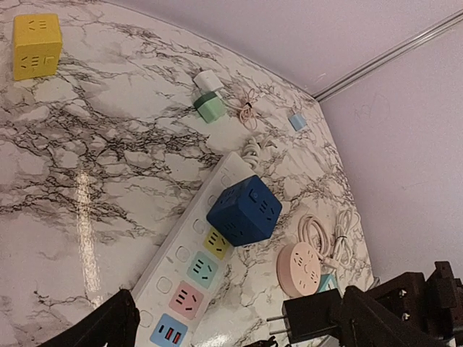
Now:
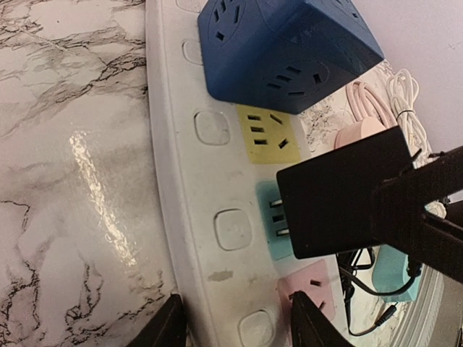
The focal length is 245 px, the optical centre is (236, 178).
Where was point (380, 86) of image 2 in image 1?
[331, 216]
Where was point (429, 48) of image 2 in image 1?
[386, 186]
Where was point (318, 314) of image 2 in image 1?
on the gripper
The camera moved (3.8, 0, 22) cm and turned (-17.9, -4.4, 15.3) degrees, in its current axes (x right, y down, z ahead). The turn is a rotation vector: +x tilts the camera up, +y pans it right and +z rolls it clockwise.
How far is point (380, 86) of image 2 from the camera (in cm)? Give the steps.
Same point in image 1: (331, 216)
Lens distortion: too large to triangulate
Estimated depth ≈ 35.4 cm
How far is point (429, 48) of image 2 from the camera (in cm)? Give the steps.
Same point in image 1: (386, 186)
Lens distortion: too large to triangulate
Estimated depth ≈ 42.4 cm
